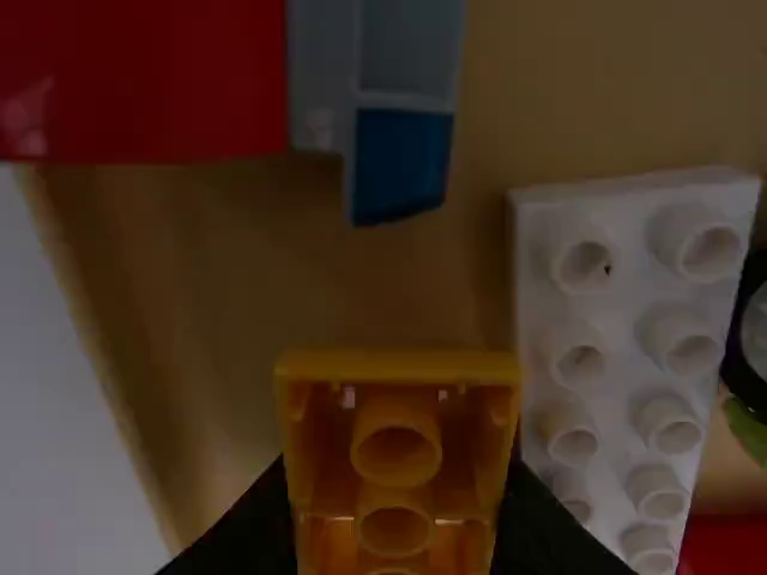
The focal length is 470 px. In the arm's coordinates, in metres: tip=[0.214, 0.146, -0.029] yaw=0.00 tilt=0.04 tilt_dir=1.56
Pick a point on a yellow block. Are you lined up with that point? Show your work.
Yellow block: pixel (396, 401)
Going straight down, the gripper lands at: (396, 461)
Offset right in the picture ≈ 0.000 m
Offset up in the picture ≈ 0.029 m
Picture right, in the arm's axes = (cos(yaw), sin(yaw)) = (cos(0.00), sin(0.00)) = (1.000, 0.000)
Picture up, in the arm's axes = (-sin(yaw), cos(yaw)) = (0.000, 1.000)
Move = offset right · picture right + offset up · picture up = 0.000 · (1.000, 0.000) + 0.029 · (0.000, 1.000) = (0.000, 0.029) m
Target = tip + move = (0.214, 0.146) + (0.000, 0.029) = (0.214, 0.175) m
Distance to move = √(0.000² + 0.029²) = 0.029 m
Lined up (within 0.02 m)? 0.029 ≥ 0.02, so no
